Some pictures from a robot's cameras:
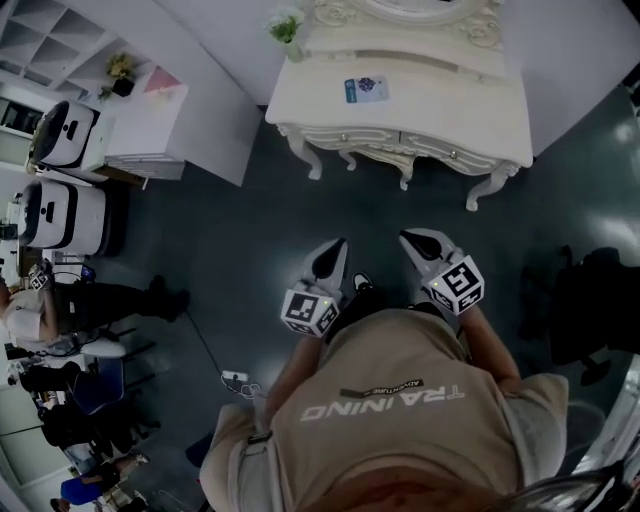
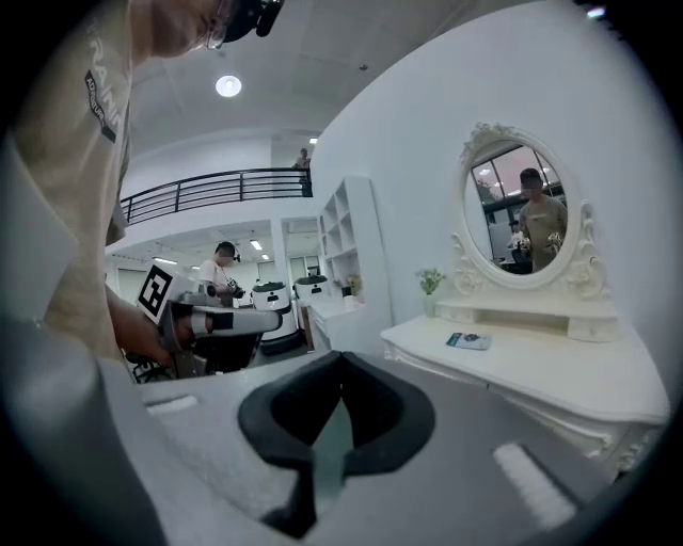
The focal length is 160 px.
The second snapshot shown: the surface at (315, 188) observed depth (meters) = 3.2
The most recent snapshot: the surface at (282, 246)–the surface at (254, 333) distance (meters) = 3.3
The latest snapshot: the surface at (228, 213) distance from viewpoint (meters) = 2.9
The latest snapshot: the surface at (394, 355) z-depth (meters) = 0.7
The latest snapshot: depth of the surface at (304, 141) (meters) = 3.8
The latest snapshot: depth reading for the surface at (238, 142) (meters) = 3.1
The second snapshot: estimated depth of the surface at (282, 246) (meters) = 3.2
